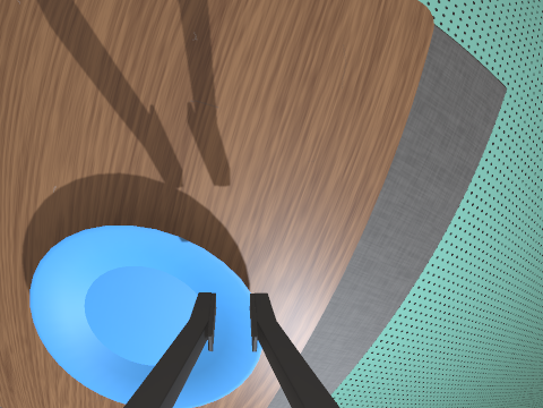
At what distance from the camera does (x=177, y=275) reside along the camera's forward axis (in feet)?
0.61

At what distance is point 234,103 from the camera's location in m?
0.17

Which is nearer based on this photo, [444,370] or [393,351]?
[393,351]

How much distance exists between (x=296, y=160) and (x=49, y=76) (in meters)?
0.15

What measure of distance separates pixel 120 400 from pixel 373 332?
0.670 ft

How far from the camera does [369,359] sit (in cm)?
126.5

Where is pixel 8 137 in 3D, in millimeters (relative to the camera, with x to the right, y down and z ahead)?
(-158, -41, 147)

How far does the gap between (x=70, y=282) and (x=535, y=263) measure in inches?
74.68

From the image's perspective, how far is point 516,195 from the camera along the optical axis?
112.0 centimetres

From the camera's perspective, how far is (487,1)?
85.0 cm

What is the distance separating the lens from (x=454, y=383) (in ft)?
4.87

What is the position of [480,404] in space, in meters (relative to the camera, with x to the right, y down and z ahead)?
(1.532, 1.398, 1.677)

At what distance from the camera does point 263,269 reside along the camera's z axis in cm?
19.8

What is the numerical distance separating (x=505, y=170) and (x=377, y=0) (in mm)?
1272

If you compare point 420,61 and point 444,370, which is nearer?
point 420,61

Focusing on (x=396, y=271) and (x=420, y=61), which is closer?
(x=420, y=61)

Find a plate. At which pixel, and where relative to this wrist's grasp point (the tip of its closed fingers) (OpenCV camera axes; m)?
(138, 309), offset (-0.068, 0.024, 0.043)

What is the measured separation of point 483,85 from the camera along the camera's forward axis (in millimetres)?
184
